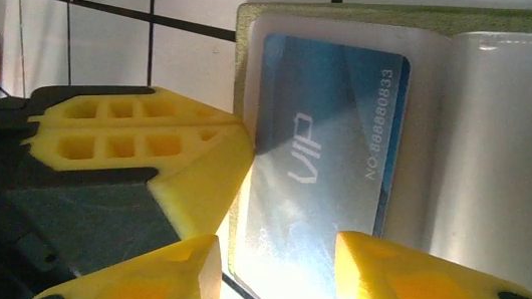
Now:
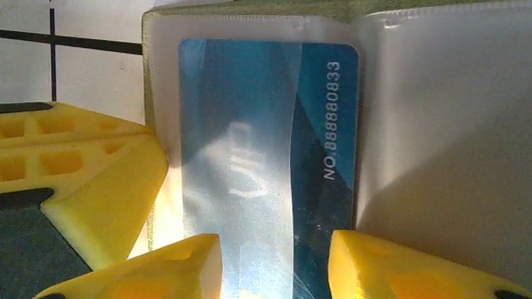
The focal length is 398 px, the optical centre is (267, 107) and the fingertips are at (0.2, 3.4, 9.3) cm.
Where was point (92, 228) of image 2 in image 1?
[187, 206]
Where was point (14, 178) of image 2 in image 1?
[125, 155]
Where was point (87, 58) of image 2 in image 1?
[183, 39]
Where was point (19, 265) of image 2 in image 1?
[125, 231]
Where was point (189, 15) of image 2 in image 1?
[285, 13]
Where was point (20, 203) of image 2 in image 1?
[130, 179]
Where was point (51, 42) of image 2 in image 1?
[150, 21]
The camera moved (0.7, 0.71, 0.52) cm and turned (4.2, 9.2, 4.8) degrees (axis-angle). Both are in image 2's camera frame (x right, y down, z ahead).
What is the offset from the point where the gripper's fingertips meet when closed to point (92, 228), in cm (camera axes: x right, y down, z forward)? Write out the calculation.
Same point in image 1: (187, 206)
Lens distortion: small
With the camera's turn undone = (187, 206) rotated by (-4.2, -9.2, -4.8) degrees = (126, 253)
Disparity in x = 126 - 92 = 34 px
Pixels from centre = 126 - 267 = -141 px
Depth = (focal length · move right - pixels from centre · move ahead) / disparity = (398 · 0.7 - (-141) · 0.52) / 34 = (278.6 - (-73.32)) / 34 = 351.92 / 34 = 10.4 cm
Right of the camera = (x - centre x) · depth / focal length = (92 - 267) · 10.4 / 398 = -4.6 cm
Down from the camera = (y - centre y) · depth / focal length = (228 - 107) · 10.4 / 398 = 3.2 cm
From the fingertips = (right, down, depth) - fingertips = (-4.6, 3.2, 10.4) - (0.2, 3.4, 9.3) = (-4.8, -0.2, 1.1) cm
Is that point where the fingertips would close? maybe
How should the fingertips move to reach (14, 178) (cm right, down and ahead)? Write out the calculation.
Same point in image 1: (125, 155)
Lens distortion: small, but the point shifts too little to triangulate reliably
Depth ≈ 10.1 cm
Right of the camera = (x - centre x) · depth / focal length = (14 - 267) · 10.1 / 398 = -6.4 cm
Down from the camera = (y - centre y) · depth / focal length = (178 - 107) · 10.1 / 398 = 1.8 cm
From the fingertips = (right, down, depth) - fingertips = (-6.4, 1.8, 10.1) - (0.2, 3.4, 9.3) = (-6.6, -1.6, 0.8) cm
Is that point where the fingertips would close? no
